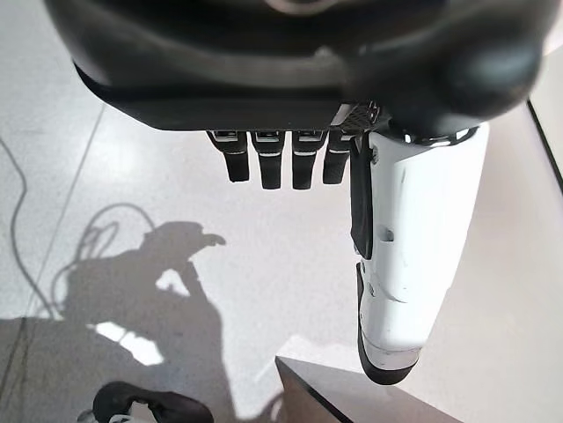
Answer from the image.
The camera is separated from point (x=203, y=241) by 545 mm.
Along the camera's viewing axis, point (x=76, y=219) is 468 mm out.
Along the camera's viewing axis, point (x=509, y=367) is 816 mm out.
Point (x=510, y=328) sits 870 mm from the camera.
